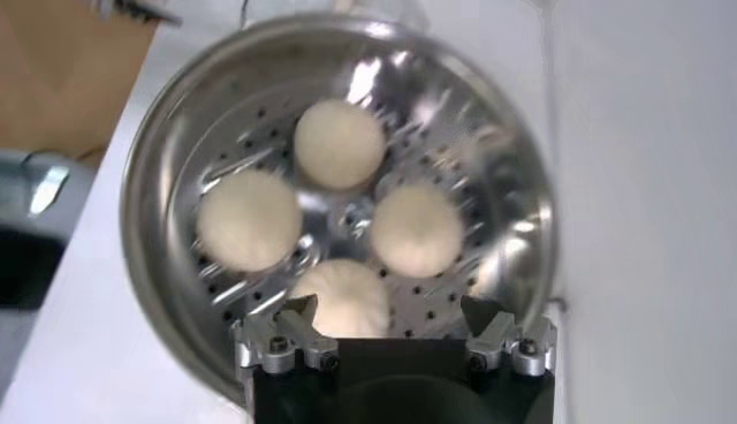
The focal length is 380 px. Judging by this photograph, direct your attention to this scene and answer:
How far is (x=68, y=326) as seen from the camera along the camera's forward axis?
379 mm

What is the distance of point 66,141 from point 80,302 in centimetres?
102.0

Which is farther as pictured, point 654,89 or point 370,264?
point 654,89

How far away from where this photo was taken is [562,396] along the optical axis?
1.479 ft

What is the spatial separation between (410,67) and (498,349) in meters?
0.258

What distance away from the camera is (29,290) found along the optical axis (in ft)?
2.562

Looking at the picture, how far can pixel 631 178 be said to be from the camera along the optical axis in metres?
0.580

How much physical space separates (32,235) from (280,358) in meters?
0.962

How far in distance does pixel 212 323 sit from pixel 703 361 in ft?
2.017

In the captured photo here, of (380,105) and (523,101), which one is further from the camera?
(523,101)

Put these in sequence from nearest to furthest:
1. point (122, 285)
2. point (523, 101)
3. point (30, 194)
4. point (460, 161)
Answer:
1. point (460, 161)
2. point (122, 285)
3. point (523, 101)
4. point (30, 194)

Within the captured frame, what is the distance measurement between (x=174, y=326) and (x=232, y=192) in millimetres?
94

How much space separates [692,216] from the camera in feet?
1.902

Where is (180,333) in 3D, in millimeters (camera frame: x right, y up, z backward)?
(-112, -69, -217)

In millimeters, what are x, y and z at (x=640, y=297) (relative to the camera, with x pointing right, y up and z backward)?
(368, -115, -513)

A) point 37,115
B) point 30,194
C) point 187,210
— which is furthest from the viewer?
point 37,115

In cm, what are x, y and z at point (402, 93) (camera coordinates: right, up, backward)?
(2.9, 11.5, -36.2)

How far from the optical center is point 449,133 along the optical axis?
36.3cm

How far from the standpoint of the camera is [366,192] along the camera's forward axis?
329mm

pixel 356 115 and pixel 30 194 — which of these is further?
pixel 30 194

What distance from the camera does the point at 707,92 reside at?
0.683 m

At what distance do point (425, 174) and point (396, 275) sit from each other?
0.321 ft

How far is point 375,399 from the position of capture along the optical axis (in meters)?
0.125
